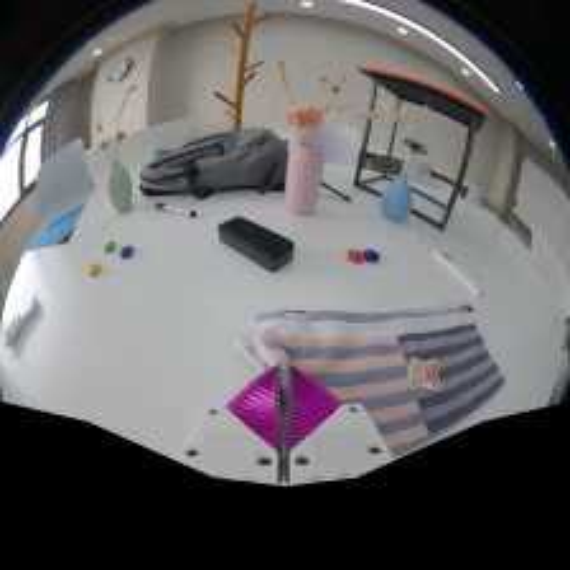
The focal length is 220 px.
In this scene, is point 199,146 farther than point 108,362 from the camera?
Yes

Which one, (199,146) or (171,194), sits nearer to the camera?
(199,146)

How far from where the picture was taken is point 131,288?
10.69 inches

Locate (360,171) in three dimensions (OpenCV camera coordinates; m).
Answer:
(0.253, -0.380, 0.655)

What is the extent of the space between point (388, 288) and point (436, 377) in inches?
6.50

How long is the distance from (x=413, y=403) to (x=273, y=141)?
2.034 ft

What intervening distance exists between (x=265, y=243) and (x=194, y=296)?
0.419 feet

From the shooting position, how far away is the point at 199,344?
224 mm

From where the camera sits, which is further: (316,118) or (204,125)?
(204,125)

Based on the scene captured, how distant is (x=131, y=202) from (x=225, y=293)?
0.45m

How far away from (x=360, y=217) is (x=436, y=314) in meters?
0.32

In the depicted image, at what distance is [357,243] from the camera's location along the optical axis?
41.1 centimetres

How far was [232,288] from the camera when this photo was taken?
293mm

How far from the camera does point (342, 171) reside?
2.776ft

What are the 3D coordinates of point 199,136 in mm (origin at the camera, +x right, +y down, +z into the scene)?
(-993, -1718, 2016)

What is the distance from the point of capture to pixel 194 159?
18.96 inches

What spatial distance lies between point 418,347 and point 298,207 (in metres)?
0.36

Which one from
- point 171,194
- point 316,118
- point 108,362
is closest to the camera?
point 108,362

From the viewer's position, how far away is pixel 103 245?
34.6cm

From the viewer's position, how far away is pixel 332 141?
1262 mm

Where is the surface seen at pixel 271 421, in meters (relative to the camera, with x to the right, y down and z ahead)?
(-0.007, 0.067, 0.094)

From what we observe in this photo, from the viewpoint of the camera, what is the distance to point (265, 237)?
1.091ft

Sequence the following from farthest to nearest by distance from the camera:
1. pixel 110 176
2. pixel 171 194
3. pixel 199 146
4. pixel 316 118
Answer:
pixel 171 194 → pixel 199 146 → pixel 110 176 → pixel 316 118
